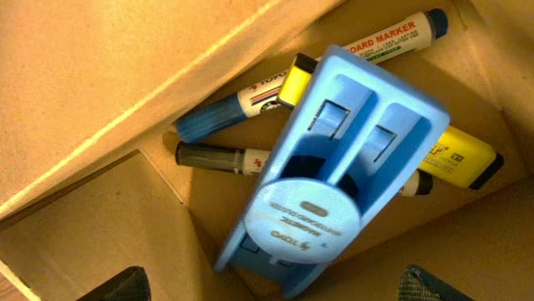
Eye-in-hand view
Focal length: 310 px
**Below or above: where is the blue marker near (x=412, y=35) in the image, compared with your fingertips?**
above

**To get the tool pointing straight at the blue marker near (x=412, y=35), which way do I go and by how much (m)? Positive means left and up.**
[-0.062, 0.065]

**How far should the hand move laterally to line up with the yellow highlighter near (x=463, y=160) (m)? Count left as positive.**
-0.091

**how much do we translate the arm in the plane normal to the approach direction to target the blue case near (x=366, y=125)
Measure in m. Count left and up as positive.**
[-0.035, 0.035]

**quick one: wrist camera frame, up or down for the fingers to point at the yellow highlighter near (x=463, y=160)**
up

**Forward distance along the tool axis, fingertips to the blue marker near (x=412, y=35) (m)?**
0.082

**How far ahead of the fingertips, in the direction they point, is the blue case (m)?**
0.043

